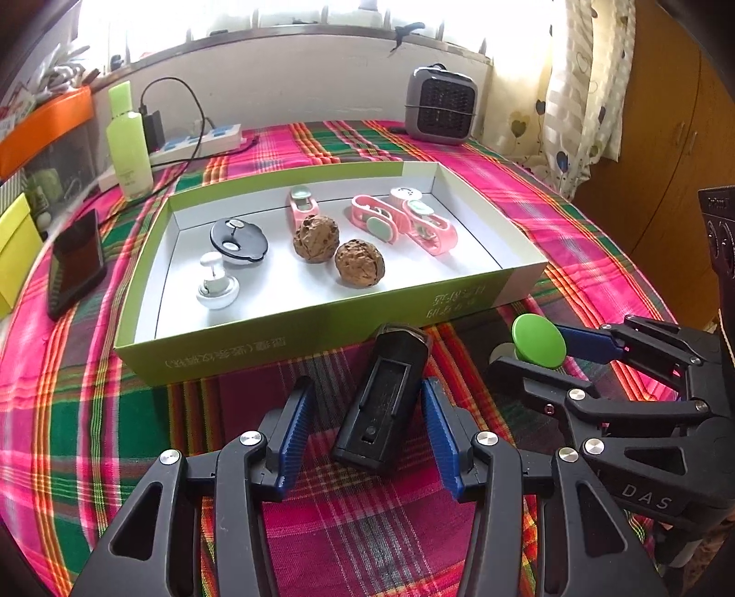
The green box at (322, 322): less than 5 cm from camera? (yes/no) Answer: no
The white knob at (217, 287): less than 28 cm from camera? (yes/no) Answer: yes
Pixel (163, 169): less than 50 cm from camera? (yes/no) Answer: yes
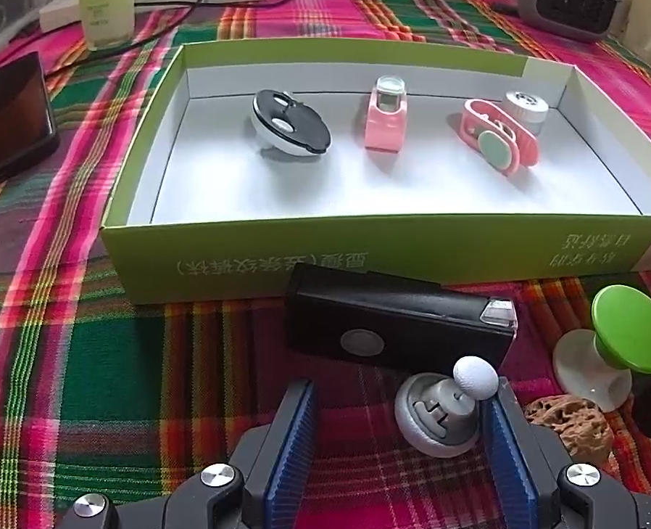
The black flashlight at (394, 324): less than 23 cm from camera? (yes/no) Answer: yes
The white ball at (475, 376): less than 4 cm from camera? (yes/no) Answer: no
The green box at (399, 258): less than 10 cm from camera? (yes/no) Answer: no
